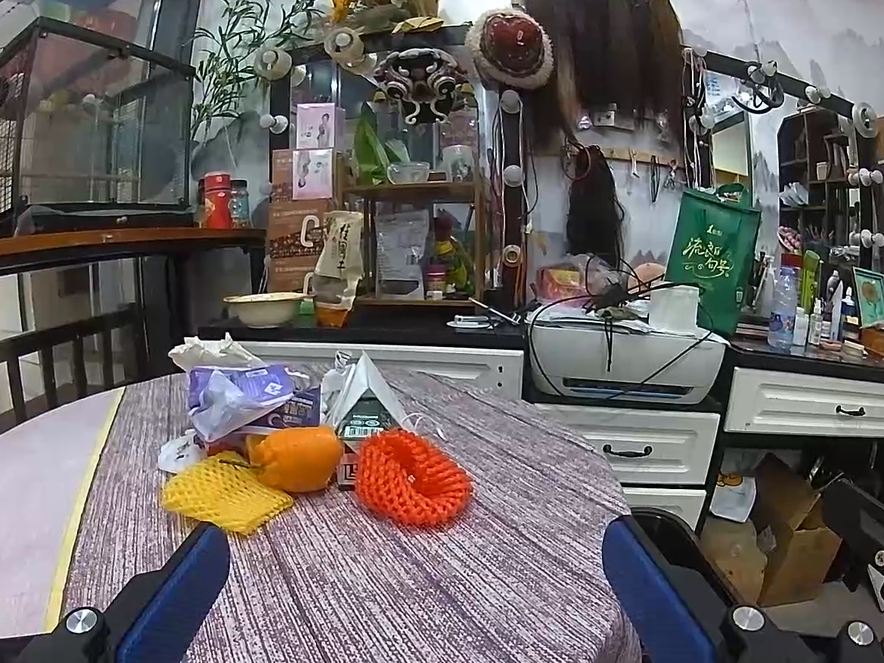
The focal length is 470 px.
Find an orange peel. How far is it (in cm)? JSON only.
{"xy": [297, 458], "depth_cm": 35.3}
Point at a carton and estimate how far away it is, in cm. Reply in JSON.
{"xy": [365, 401], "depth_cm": 42.7}
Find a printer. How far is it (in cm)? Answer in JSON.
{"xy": [625, 357], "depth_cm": 82.2}
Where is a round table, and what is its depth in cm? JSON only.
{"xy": [384, 640], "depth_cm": 22.6}
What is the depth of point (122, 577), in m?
0.252
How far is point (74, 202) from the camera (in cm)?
73.9
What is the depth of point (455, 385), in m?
0.699
